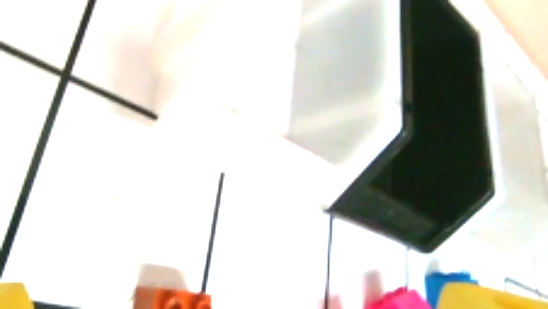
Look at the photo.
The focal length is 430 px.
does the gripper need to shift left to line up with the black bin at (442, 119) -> nope
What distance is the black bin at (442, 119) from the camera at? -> approx. 342 mm
